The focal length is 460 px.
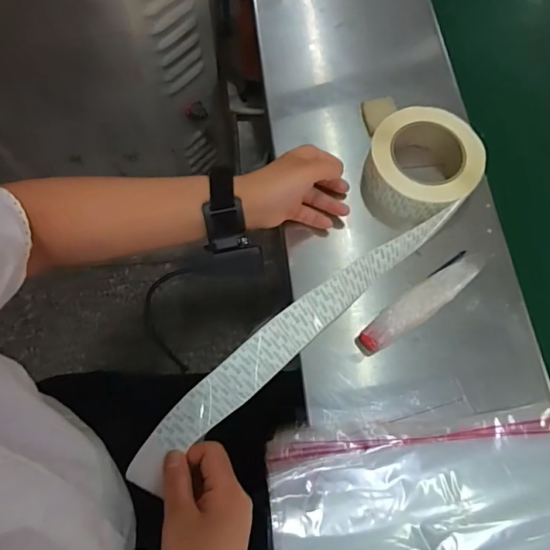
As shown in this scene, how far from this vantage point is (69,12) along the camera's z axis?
1.979 feet

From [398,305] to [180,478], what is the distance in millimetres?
254

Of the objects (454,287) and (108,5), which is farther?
(108,5)

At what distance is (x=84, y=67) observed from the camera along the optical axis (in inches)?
27.16

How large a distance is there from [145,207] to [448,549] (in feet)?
1.254

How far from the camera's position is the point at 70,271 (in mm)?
1190

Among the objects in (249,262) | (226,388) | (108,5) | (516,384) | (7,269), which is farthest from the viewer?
(249,262)

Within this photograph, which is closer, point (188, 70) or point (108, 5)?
point (108, 5)

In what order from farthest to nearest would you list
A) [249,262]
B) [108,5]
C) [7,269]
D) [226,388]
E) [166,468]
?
[249,262]
[108,5]
[226,388]
[166,468]
[7,269]

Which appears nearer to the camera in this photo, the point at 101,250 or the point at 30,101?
the point at 101,250

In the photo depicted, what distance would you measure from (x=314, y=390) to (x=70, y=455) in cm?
22.4

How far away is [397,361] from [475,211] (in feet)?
0.640

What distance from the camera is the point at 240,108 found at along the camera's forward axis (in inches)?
55.04

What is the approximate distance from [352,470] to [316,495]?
1.49 inches

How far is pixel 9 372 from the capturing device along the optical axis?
287 millimetres

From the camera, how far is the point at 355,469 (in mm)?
406

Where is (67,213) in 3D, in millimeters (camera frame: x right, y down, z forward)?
(-167, -49, 367)

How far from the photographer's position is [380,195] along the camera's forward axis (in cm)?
49.4

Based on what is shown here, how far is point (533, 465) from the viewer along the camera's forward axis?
0.412 m

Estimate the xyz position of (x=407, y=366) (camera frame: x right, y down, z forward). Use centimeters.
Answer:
(13.1, 9.0, 45.4)

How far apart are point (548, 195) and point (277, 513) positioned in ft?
2.385

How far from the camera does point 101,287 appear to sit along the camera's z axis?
3.913 ft

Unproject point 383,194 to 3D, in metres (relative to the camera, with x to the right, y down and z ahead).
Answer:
(0.116, -0.086, 0.491)
